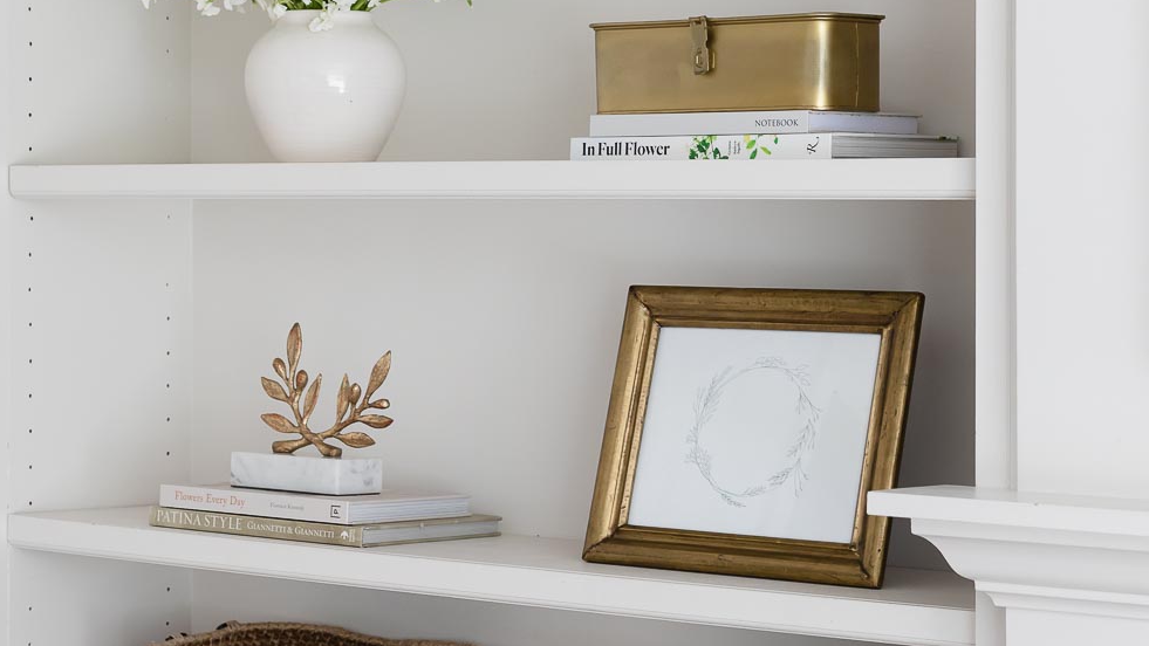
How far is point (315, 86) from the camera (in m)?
2.303
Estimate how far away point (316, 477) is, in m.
2.320
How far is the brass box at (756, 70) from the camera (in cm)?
203.1
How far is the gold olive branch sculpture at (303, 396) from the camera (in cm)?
238.9
